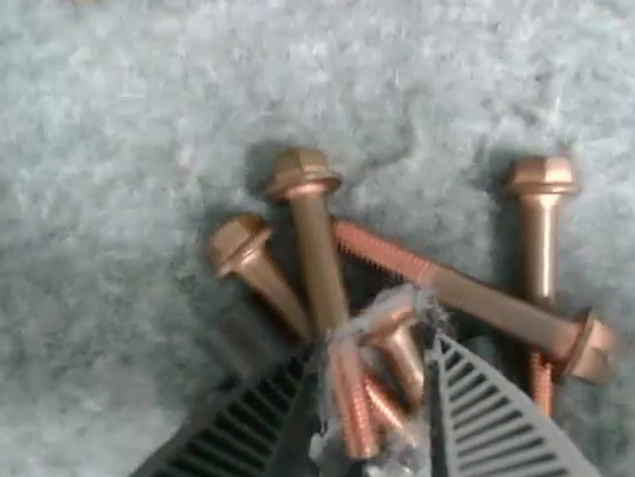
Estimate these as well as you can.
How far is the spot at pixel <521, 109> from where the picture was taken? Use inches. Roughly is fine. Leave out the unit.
6

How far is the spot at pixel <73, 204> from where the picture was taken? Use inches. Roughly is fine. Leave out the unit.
6

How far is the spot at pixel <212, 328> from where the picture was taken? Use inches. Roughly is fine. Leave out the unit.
6

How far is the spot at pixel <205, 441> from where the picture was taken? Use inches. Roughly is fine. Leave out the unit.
4

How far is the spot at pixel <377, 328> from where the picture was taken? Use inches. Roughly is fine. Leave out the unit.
6

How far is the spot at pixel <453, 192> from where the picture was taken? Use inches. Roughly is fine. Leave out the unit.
6

